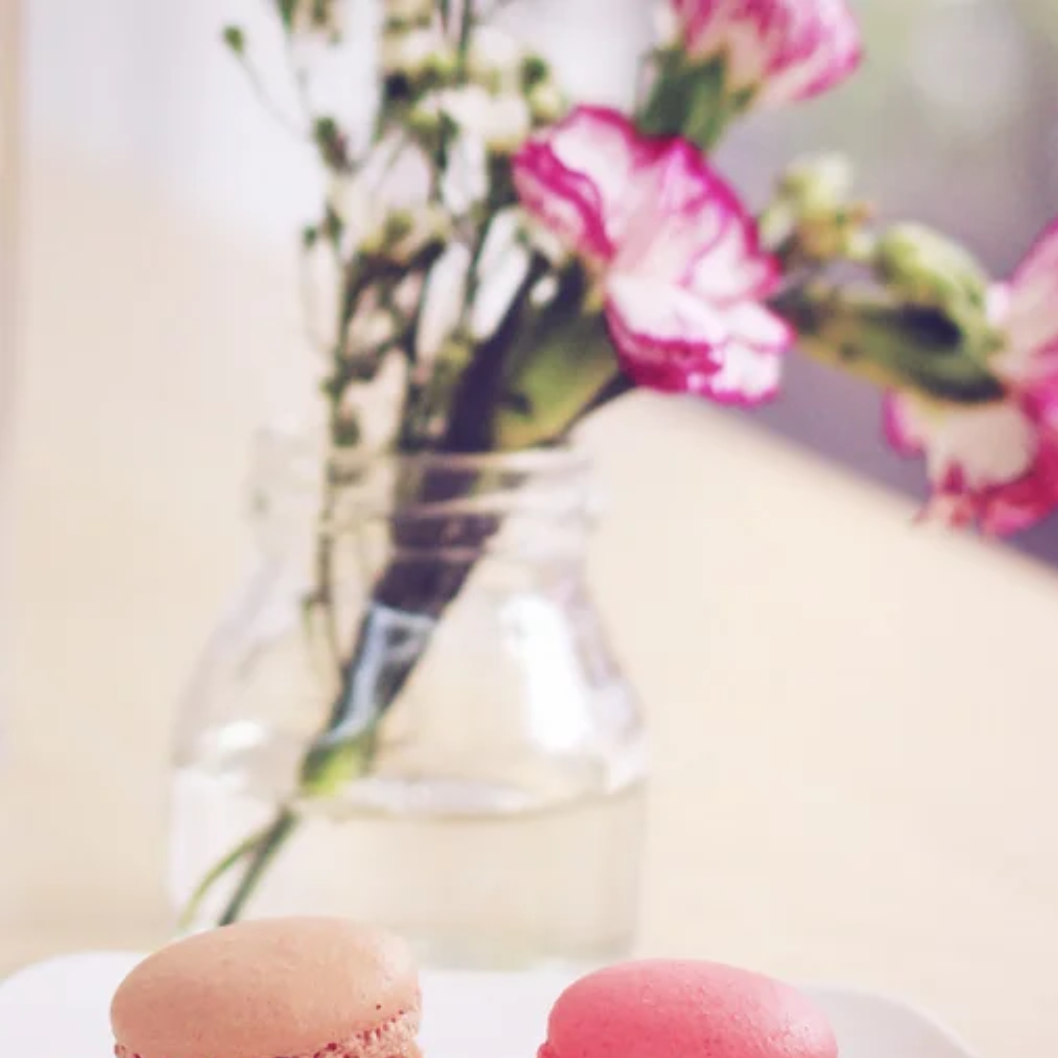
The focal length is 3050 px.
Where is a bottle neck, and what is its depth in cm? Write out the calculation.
Location: (429, 500)
Opposite edges: (254, 492), (592, 509)
Size in the image = √((592 − 254)² + (509 − 492)²) = 338 px
Real size ≈ 6.1 cm
Depth = focal length × real size / size in the image = 3050 × 6.1 / 338 = 55.0 cm
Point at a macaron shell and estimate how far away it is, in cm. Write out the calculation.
Location: (262, 992)
Opposite edges: (111, 1015), (412, 967)
Size in the image = √((412 − 111)² + (1015 − 967)²) = 305 px
Real size ≈ 4.4 cm
Depth = focal length × real size / size in the image = 3050 × 4.4 / 305 = 44.0 cm
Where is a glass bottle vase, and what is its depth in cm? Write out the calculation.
Location: (417, 716)
Opposite edges: (379, 456), (454, 967)
Size in the image = √((454 − 379)² + (967 − 456)²) = 516 px
Real size ≈ 9.4 cm
Depth = focal length × real size / size in the image = 3050 × 9.4 / 516 = 55.6 cm
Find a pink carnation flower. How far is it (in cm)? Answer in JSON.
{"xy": [1040, 389], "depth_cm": 52.0}
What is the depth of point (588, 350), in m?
0.513
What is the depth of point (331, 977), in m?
0.440
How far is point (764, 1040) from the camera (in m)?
0.435
